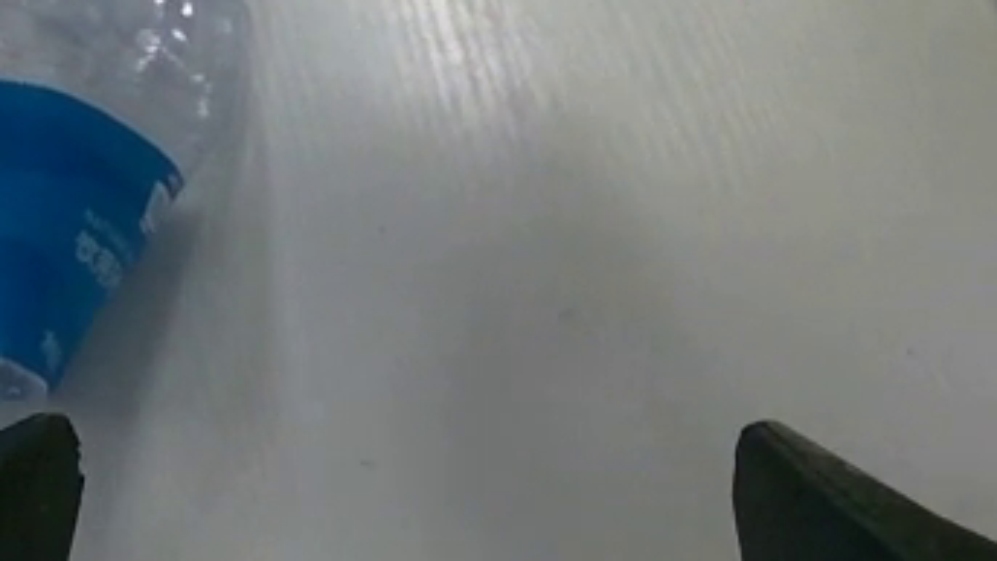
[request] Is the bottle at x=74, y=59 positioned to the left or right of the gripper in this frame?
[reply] left
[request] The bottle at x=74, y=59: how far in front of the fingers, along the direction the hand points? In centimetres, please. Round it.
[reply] 13 cm
